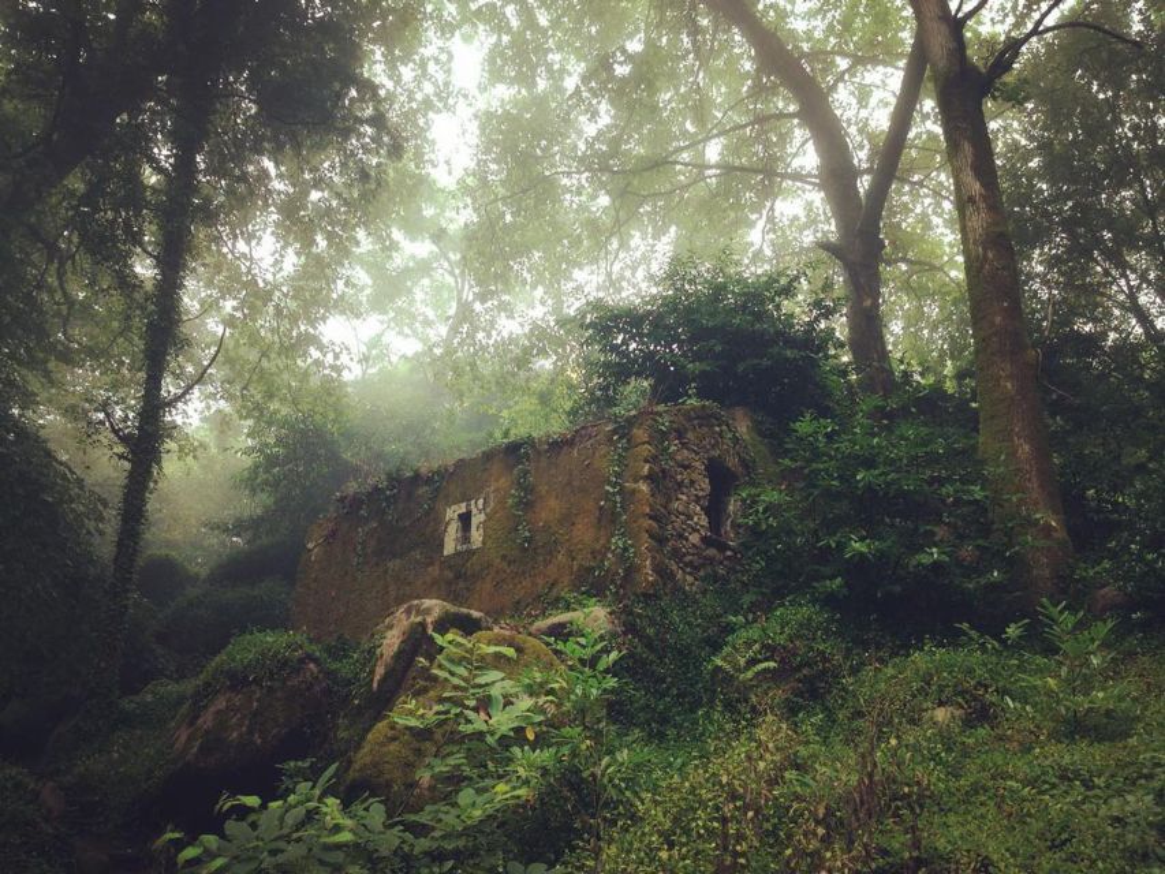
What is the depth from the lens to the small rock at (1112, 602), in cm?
585.5
